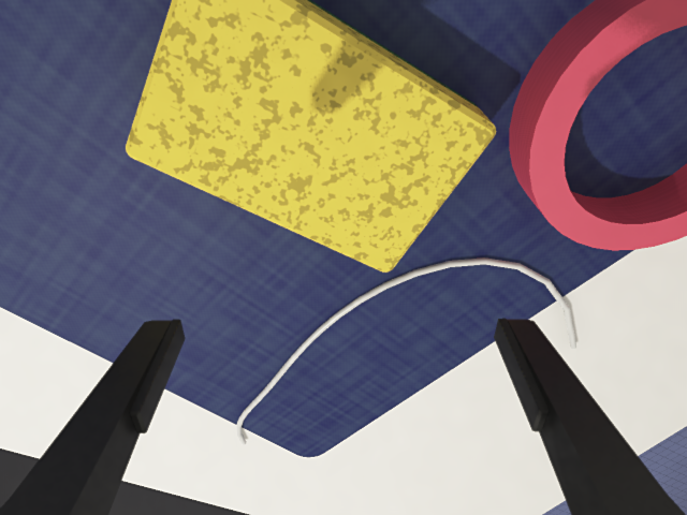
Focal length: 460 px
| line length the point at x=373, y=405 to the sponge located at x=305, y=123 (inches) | 7.6 |
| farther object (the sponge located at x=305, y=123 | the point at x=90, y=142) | point at x=90, y=142 |
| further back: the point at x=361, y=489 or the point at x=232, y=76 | point at x=361, y=489 |
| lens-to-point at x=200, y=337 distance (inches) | 10.0 |
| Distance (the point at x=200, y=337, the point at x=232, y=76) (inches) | 6.0 |
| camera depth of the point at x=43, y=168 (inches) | 7.7 |
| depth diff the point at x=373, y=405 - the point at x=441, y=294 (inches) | 2.0 |
